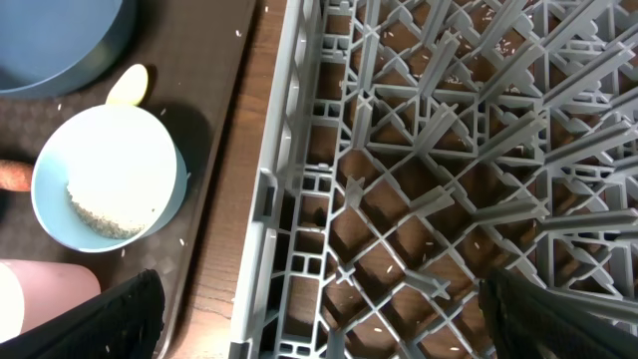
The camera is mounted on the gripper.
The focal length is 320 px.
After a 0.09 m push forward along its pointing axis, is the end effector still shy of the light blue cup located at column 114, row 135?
yes

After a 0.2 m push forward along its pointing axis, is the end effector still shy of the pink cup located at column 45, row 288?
no

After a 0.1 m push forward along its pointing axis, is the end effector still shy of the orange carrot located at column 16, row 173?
yes

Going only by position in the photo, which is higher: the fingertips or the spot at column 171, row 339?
the fingertips

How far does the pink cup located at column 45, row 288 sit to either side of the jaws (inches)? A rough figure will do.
left: 7 in

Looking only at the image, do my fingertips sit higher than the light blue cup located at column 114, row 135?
no

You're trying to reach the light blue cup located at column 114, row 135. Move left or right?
left

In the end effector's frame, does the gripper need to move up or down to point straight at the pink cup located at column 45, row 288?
down

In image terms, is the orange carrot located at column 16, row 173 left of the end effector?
yes

